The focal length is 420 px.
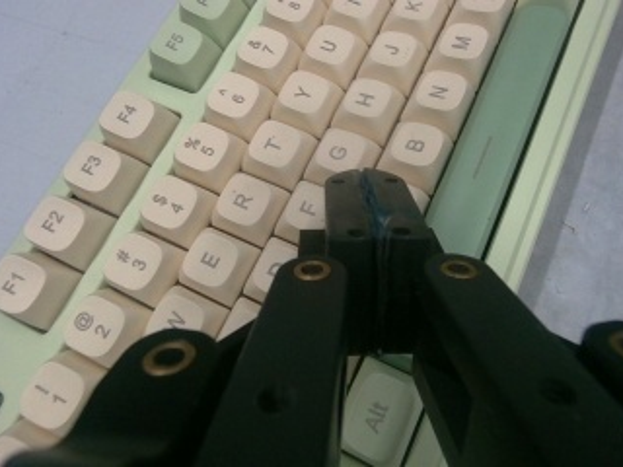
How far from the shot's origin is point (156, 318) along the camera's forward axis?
114mm

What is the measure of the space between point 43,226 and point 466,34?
0.14 metres

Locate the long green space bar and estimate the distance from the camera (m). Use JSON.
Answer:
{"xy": [495, 137], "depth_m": 0.112}

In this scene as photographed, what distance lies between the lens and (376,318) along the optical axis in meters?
0.09

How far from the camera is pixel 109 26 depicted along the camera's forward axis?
207 millimetres

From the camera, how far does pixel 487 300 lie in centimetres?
6.8

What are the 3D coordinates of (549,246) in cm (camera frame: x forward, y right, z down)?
(12.6, 7.4, 0.4)

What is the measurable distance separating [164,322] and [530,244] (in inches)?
3.92

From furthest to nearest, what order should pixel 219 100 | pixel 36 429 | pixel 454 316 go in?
pixel 219 100
pixel 36 429
pixel 454 316

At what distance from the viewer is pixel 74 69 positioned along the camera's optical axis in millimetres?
202

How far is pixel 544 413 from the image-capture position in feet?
0.16

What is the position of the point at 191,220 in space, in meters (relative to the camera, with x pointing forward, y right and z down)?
(0.121, -0.033, -0.004)

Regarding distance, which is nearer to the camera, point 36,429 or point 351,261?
point 351,261

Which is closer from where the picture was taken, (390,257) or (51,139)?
(390,257)

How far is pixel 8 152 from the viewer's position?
19.2 cm

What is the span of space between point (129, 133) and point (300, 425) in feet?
0.36

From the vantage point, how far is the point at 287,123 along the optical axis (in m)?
0.13

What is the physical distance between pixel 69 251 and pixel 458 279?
10.6 centimetres
